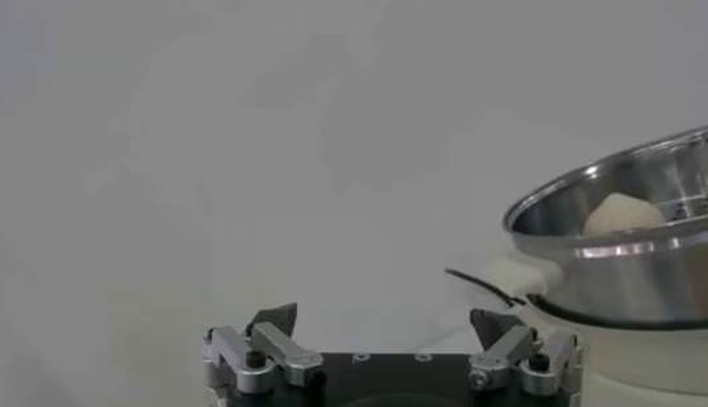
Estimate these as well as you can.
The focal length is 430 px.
Looking at this photo, what's the depth of the point at (319, 238)? Reply in plain English.
The camera is 71.7 centimeters from the point at (319, 238).
At what distance from the camera does the point at (524, 0) appear? Reply in plain English.
70.0 centimeters.
Check: the point at (704, 26) nearer than 50 centimeters to camera? (Y/N)
N
which of the steamer seen at (674, 245) and the point at (466, 319) does the camera see from farther away
Reply in plain English.
The point at (466, 319) is the more distant one.
What's the camera's distance to the point at (571, 60)? Reply in plain English.
71.7 centimeters, roughly.
